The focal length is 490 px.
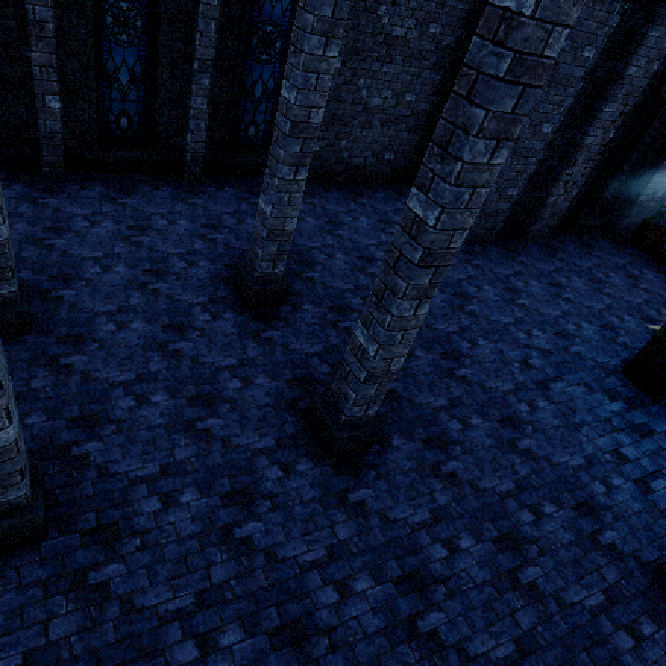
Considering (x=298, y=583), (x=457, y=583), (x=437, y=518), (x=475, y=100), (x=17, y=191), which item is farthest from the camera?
(x=17, y=191)

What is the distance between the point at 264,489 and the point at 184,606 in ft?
5.06

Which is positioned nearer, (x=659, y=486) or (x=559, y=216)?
(x=659, y=486)

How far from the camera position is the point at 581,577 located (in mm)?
6226

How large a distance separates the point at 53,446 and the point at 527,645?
18.4 ft

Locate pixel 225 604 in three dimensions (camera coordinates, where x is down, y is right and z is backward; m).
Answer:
(2.67, -1.08, -4.72)

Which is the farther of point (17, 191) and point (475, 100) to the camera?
point (17, 191)

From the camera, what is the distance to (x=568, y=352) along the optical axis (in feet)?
32.7

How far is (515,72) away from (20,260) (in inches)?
299

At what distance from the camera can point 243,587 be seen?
489 centimetres

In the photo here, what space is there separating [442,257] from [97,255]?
626 centimetres

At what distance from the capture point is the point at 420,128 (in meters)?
13.5

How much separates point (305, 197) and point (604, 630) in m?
9.93

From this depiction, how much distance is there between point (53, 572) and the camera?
4.43 meters

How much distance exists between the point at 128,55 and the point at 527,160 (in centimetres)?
885

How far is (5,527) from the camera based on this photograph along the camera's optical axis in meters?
4.18

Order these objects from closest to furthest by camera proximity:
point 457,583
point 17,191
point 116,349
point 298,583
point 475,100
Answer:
point 475,100, point 298,583, point 457,583, point 116,349, point 17,191

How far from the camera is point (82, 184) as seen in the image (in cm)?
980

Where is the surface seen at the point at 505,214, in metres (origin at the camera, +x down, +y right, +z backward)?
(-2.91, 4.15, -12.40)

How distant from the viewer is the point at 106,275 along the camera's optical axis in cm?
785

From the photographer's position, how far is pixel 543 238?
45.7ft

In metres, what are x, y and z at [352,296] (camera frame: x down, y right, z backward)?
(-0.71, 0.33, -9.40)

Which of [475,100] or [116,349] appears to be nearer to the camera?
[475,100]
